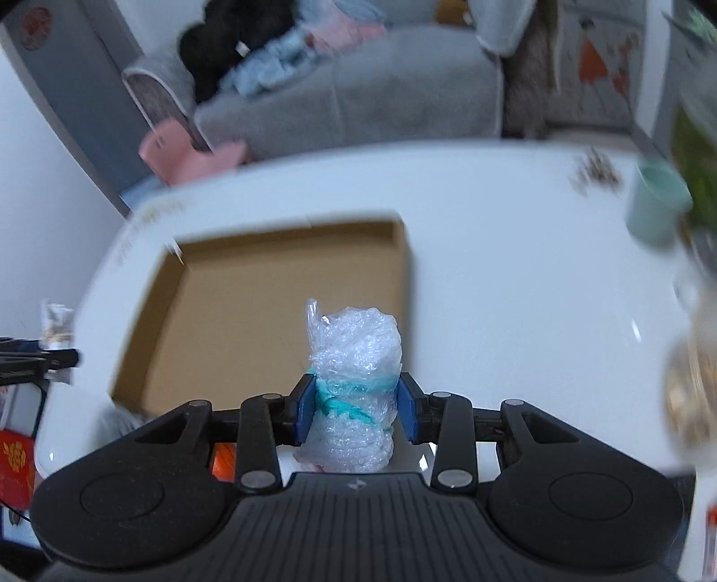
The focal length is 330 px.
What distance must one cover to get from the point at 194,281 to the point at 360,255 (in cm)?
17.8

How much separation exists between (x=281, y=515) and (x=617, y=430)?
0.737 ft

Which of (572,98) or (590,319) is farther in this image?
(572,98)

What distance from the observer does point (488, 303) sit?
0.236m

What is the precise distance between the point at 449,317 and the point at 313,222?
139mm

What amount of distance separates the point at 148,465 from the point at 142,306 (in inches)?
11.30

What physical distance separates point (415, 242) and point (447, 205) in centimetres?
5.1

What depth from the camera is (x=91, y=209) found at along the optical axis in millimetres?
914

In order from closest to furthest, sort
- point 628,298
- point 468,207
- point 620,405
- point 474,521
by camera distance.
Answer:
point 474,521 → point 620,405 → point 628,298 → point 468,207

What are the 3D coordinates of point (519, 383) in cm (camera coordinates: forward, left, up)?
(20.4, -10.6, -4.6)

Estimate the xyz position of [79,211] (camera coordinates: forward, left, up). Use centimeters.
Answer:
(86.6, 100.2, 36.4)

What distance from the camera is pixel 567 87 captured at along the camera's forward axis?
1.975 ft

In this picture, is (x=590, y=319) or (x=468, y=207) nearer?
(x=590, y=319)

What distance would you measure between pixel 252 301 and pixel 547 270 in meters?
0.247

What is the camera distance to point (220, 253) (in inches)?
12.81

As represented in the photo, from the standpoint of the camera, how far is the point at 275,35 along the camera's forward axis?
721mm

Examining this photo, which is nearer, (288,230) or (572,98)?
(288,230)

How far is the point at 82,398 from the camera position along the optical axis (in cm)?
29.9

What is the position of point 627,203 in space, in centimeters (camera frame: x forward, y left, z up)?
(24.1, -26.1, 10.6)

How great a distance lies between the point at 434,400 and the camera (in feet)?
0.344

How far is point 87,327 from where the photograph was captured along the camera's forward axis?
354mm

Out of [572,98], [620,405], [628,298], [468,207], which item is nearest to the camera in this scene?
[620,405]

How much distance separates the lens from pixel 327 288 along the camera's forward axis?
0.276 m
